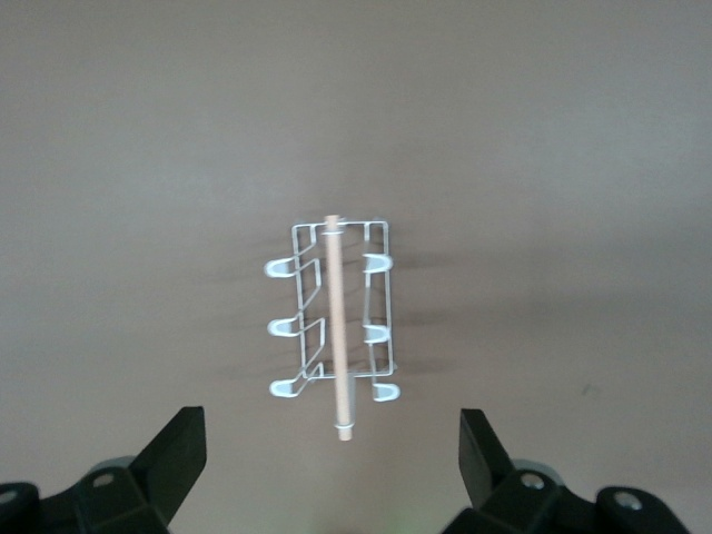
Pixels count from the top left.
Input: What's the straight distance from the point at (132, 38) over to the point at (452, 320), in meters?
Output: Roughly 0.600m
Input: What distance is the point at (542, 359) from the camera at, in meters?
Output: Roughly 0.648m
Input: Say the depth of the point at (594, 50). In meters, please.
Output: Roughly 0.585m
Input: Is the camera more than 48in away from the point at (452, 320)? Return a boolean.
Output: False
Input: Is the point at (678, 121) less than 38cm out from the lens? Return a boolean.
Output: False
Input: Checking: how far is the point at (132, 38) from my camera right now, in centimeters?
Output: Roughly 58.8cm
